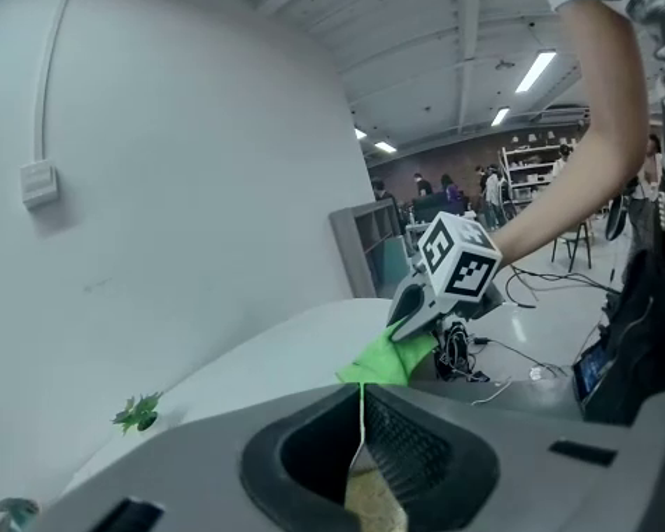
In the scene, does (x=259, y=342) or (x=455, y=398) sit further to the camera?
(x=455, y=398)

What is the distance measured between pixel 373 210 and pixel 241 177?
888 millimetres

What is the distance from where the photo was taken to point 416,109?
125.01 inches

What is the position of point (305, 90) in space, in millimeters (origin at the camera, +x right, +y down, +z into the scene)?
(-197, -1146, 1170)

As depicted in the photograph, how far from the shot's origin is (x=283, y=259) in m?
0.873

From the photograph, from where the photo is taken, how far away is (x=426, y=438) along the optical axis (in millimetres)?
54

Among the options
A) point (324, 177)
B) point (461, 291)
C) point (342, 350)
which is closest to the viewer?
point (461, 291)

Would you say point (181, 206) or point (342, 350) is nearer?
point (342, 350)

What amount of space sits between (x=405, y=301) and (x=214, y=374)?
487 millimetres

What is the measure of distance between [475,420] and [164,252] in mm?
688

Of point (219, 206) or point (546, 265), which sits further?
point (546, 265)

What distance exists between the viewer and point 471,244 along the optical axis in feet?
0.622

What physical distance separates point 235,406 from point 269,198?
0.749m

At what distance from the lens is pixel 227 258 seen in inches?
26.25

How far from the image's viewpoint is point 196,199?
1.966 ft

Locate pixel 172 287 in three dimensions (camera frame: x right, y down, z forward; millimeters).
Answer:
(-438, 54, 513)

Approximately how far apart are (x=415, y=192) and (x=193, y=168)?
15.799ft

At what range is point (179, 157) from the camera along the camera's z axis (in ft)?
1.820

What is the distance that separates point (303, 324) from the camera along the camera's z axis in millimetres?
593

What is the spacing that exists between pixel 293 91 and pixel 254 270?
1.091m

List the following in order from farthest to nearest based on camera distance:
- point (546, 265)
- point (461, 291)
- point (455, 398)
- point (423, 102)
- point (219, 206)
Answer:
point (423, 102) > point (546, 265) > point (455, 398) > point (219, 206) > point (461, 291)

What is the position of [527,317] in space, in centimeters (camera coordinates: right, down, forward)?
(182.1, 46.9, 147.8)

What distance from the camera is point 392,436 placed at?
0.240 feet
